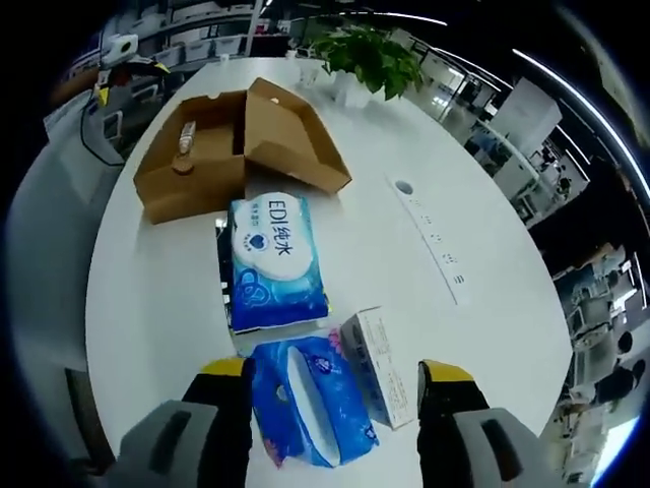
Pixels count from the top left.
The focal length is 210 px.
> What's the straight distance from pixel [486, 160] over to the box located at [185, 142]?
439.0 centimetres
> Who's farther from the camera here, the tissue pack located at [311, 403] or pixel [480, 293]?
pixel [480, 293]
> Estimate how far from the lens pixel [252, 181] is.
31.3 centimetres
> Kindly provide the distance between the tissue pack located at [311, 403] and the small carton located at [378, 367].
6.5 centimetres
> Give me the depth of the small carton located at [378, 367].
17.0 centimetres
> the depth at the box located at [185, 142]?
29.1 centimetres
